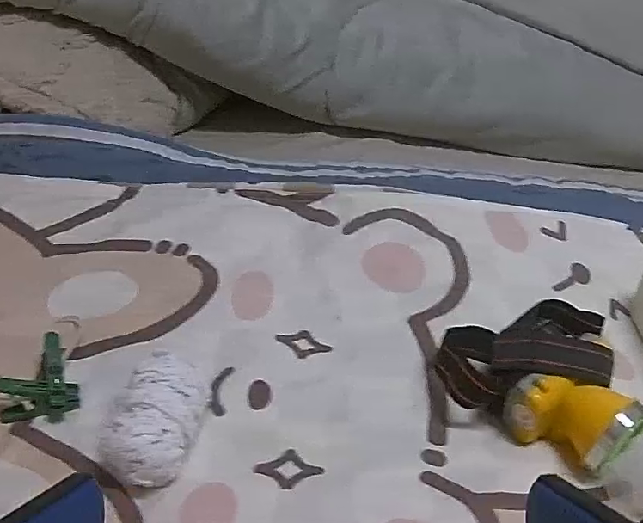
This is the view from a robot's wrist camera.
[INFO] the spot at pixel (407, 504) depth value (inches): 12
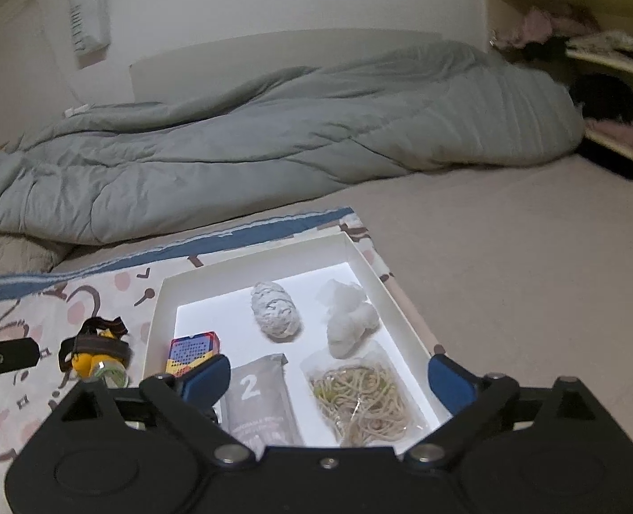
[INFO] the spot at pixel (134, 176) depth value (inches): 26
